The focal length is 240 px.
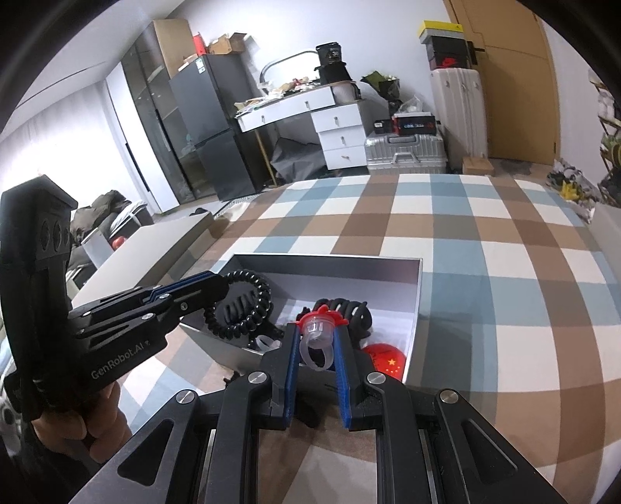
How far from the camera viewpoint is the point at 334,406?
0.520 ft

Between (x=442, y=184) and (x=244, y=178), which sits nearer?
(x=442, y=184)

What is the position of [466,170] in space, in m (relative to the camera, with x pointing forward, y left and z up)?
(1.052, -0.820, 0.550)

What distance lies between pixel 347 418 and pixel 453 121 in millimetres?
1610

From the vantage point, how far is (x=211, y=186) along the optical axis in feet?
7.482

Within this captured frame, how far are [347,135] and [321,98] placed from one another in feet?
1.057

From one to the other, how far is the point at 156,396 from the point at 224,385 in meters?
0.097

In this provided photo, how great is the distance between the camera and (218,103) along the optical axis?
4.837 ft

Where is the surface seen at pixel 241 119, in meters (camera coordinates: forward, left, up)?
(1.590, 0.615, 1.210)

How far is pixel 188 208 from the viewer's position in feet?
8.017

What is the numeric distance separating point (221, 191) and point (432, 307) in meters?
2.358

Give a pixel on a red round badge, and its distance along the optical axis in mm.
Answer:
(386,361), 169 mm

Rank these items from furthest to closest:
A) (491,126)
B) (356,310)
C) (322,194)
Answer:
(491,126) → (322,194) → (356,310)

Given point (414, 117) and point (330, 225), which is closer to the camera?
point (330, 225)

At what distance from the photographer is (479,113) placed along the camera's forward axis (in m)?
0.963

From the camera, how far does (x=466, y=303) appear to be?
192 millimetres

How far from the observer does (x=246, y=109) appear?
1.528 m

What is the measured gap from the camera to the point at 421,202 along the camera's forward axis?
34.9 cm
